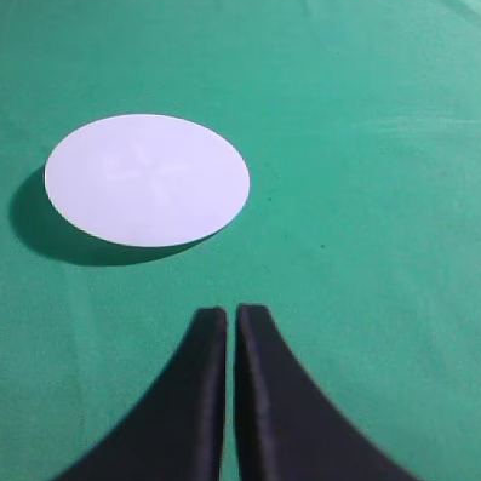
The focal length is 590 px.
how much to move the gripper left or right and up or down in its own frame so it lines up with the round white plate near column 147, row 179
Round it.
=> Shift 5cm to the left and 4cm down.
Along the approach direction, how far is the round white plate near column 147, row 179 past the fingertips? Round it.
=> 22cm along the approach axis.
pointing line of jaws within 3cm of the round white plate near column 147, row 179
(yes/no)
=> no
